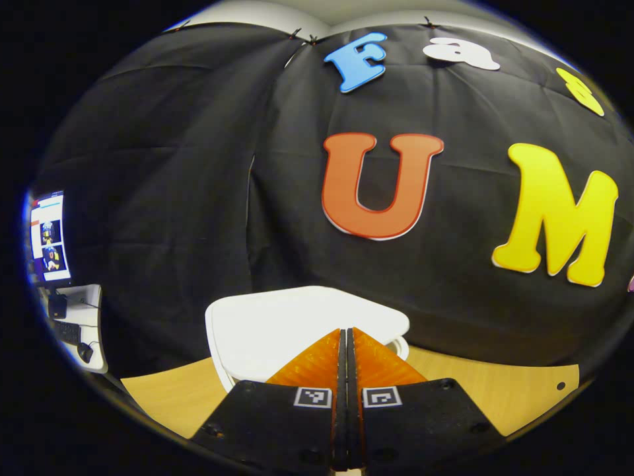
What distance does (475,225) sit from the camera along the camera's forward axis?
33.1cm

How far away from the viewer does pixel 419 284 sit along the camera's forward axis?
0.41 meters

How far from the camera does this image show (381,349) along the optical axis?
0.11 m

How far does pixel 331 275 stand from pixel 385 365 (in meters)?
0.45

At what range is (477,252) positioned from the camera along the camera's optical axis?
1.081ft

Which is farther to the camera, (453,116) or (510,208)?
(453,116)

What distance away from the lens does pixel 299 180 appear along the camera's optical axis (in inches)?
22.13

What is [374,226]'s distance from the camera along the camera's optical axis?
1.522 ft

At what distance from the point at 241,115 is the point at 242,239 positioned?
1.595 feet

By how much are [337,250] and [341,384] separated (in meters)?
0.45

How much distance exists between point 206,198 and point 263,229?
0.22m

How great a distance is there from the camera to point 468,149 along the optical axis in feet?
1.07

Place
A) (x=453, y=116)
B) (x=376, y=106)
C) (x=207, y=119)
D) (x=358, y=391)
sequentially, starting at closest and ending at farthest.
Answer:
(x=358, y=391), (x=453, y=116), (x=376, y=106), (x=207, y=119)

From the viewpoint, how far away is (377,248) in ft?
1.52

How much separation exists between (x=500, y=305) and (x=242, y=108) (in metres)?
0.97

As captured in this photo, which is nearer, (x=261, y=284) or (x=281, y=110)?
(x=281, y=110)

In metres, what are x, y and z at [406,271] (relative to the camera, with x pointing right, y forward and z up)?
(0.196, 0.430, -0.084)

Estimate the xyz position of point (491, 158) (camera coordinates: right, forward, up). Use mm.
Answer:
(347, 293, 192)

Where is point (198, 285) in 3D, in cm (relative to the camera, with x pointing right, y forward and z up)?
(-41.4, 62.9, -17.6)

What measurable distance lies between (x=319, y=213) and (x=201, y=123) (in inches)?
20.57

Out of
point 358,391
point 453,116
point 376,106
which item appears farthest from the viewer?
point 376,106

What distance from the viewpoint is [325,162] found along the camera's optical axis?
0.54 metres

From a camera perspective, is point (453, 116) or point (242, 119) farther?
point (242, 119)
